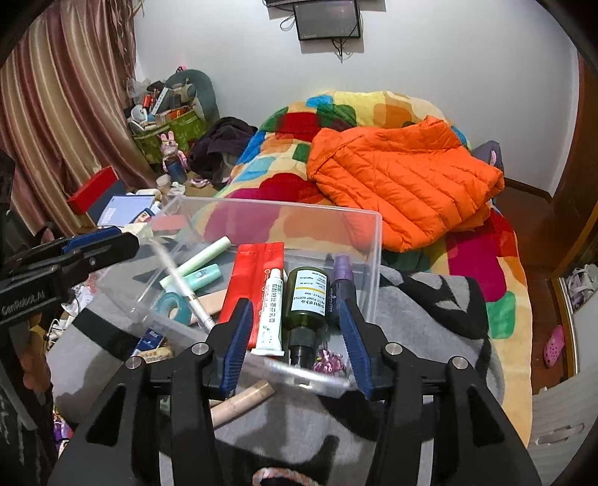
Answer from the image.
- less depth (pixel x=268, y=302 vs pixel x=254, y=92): Pixel x=268, y=302.
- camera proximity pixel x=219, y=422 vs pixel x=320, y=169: Pixel x=219, y=422.
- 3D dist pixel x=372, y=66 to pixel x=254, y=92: 89cm.
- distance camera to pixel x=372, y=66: 110cm.
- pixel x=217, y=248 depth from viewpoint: 28cm.
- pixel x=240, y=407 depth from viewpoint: 15cm.
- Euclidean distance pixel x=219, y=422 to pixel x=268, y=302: 11cm.
